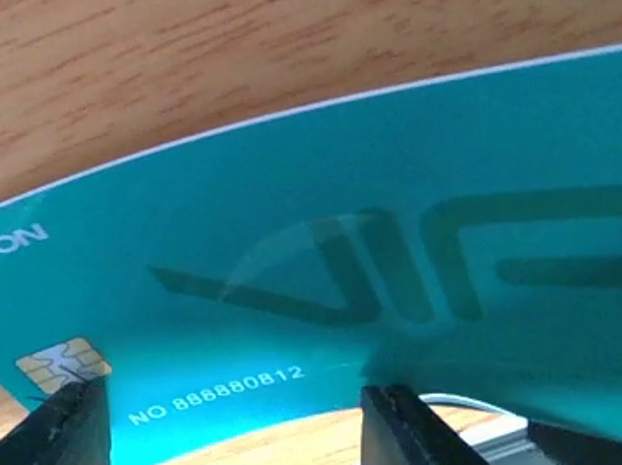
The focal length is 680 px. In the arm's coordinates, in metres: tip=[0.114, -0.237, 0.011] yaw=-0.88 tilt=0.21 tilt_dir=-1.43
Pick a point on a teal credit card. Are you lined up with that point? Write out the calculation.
Teal credit card: pixel (483, 235)
Spot straight below the gripper: (232, 404)
Offset right in the image ≈ 0.031 m
Offset up in the image ≈ 0.029 m
Image right, in the arm's axes = (cos(yaw), sin(yaw)) = (cos(-0.88), sin(-0.88)) = (0.637, -0.771)
Image up, in the arm's axes = (-sin(yaw), cos(yaw)) = (0.771, 0.637)
Move = offset right × image right + offset up × image up = 0.031 × (0.637, -0.771) + 0.029 × (0.771, 0.637) = (0.042, -0.005) m
Goal = tip + move = (0.114, -0.237) + (0.042, -0.005) = (0.156, -0.242) m
Distance to move = √(0.042² + (-0.005)²) = 0.042 m
Lined up (within 0.02 m)? 0.042 ≥ 0.02, so no
